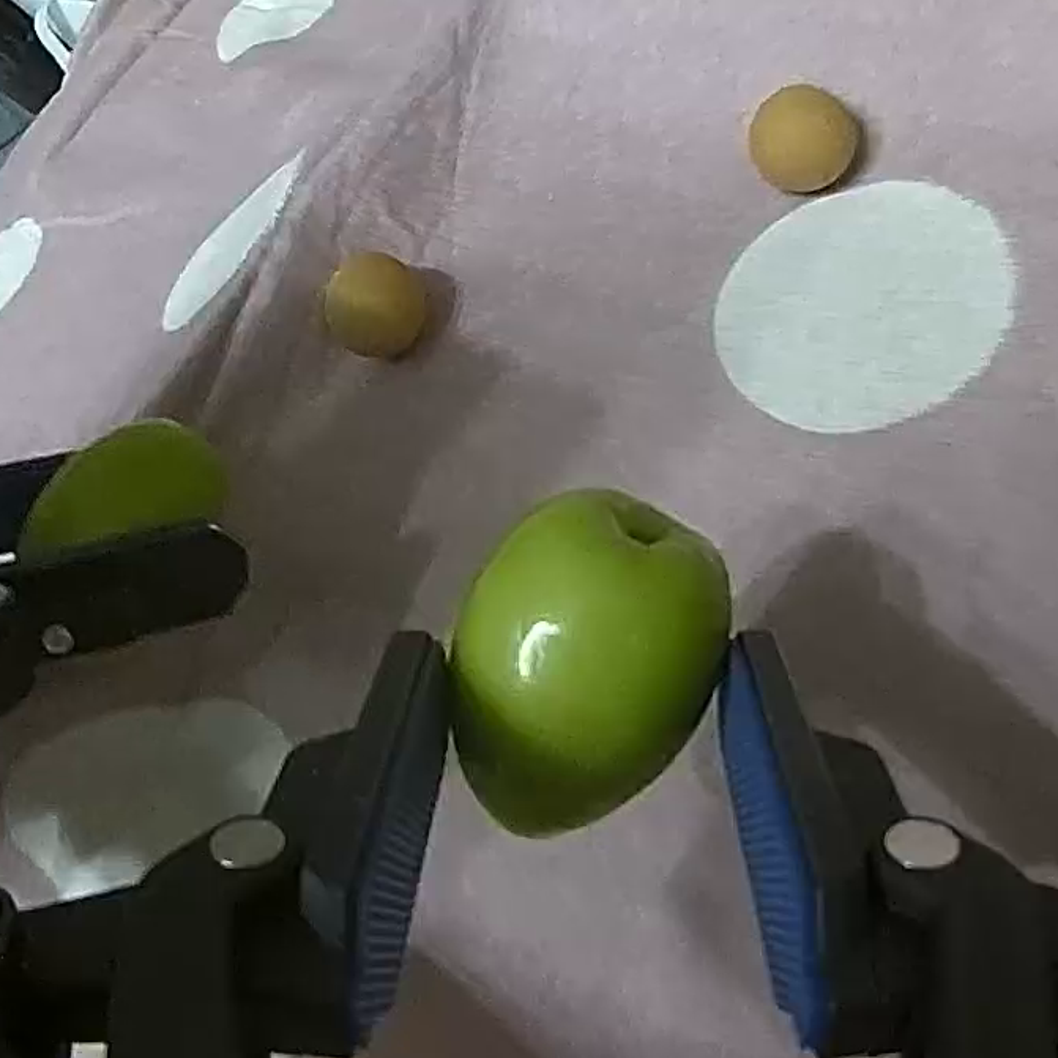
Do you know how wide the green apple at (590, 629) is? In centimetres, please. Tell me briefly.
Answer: My estimate is 3.2 cm.
